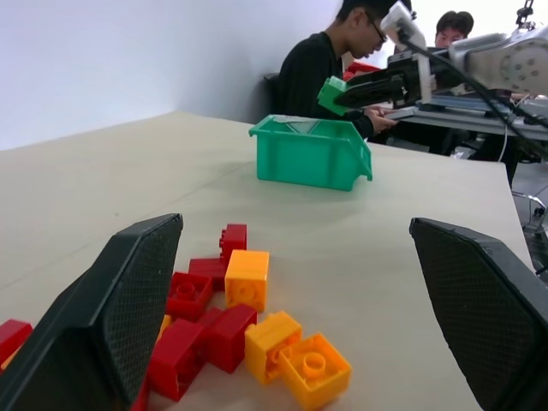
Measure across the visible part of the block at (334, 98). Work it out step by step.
Physical size ≈ 4.2 cm
Endpoints: (329, 110), (344, 82)
Size in the image = √((344 − 329)² + (110 − 82)²) = 32 px
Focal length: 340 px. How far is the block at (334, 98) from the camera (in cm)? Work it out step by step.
Depth = focal length × physical size ÷ size in the image = 340 × 4.2 ÷ 32 = 44.6 cm
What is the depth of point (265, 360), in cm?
18.5
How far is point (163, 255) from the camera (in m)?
0.09
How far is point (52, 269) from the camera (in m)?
0.28
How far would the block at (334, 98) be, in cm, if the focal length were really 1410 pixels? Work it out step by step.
Depth = focal length × physical size ÷ size in the image = 1410 × 4.2 ÷ 32 = 185.1 cm
